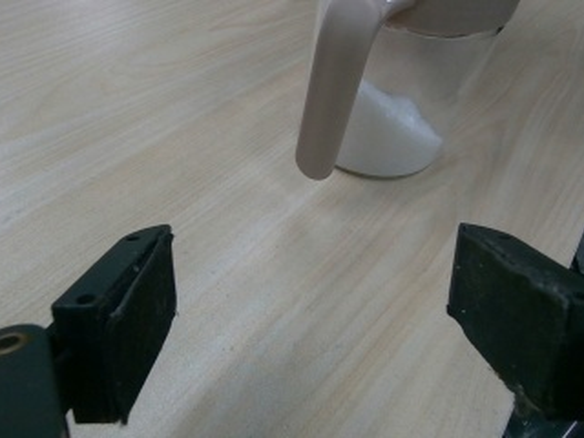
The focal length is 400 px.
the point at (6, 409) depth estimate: 0.049 metres
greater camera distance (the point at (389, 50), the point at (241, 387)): the point at (389, 50)
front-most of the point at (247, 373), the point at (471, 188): the point at (247, 373)
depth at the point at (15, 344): 0.061 metres
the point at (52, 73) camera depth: 0.229 metres
